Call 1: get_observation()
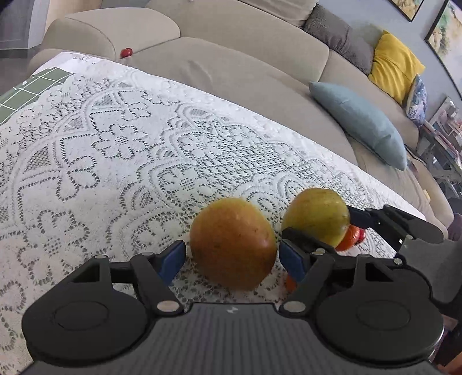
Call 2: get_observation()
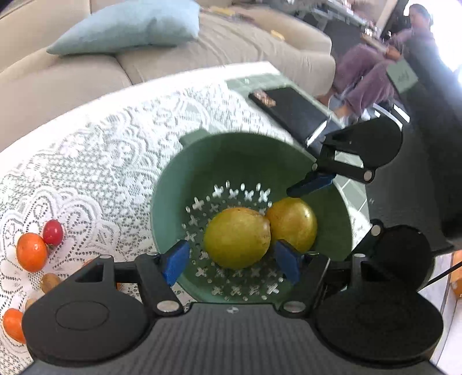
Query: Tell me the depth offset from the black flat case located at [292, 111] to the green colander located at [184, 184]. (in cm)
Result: -18.4 centimeters
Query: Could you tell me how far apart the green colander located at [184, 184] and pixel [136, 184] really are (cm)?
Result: 8.4 centimeters
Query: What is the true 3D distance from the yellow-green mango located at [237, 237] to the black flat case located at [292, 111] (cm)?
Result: 32.6 centimeters
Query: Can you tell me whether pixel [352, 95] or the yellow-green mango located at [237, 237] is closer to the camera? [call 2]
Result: the yellow-green mango located at [237, 237]
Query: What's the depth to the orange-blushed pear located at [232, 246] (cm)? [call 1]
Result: 12.4 centimeters
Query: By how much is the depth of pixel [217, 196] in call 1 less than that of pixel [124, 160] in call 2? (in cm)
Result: 5.8 centimeters
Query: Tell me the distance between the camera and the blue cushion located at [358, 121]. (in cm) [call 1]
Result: 60.6 centimeters
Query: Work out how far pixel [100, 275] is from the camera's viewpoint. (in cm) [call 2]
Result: 7.7 centimeters
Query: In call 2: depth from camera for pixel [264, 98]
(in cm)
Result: 41.5 centimeters
